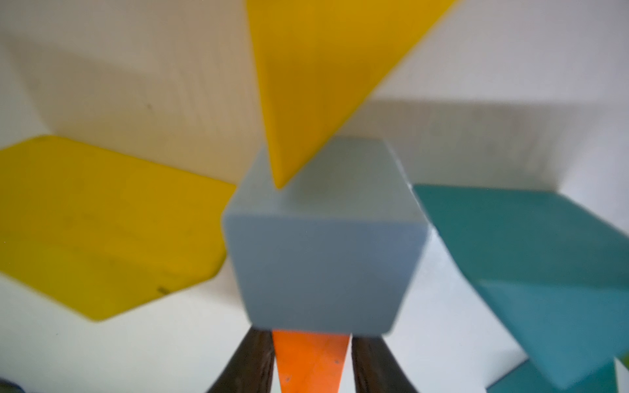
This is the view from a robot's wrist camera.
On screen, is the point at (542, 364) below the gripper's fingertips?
Yes.
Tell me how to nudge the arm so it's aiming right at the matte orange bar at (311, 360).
0.001 m to the left and 0.006 m down in the gripper's frame.
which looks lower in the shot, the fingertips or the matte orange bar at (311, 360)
The matte orange bar at (311, 360) is lower in the shot.
